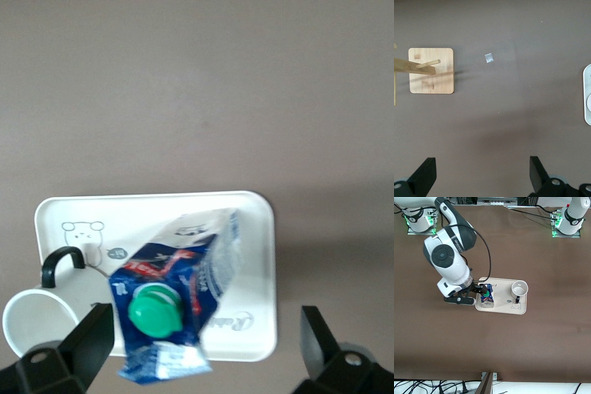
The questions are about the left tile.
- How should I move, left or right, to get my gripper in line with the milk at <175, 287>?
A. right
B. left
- B
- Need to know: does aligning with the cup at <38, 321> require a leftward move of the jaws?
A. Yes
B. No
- A
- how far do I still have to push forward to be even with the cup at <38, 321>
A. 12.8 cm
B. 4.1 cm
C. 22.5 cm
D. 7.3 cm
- C
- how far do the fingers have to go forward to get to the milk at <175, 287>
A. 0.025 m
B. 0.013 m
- B
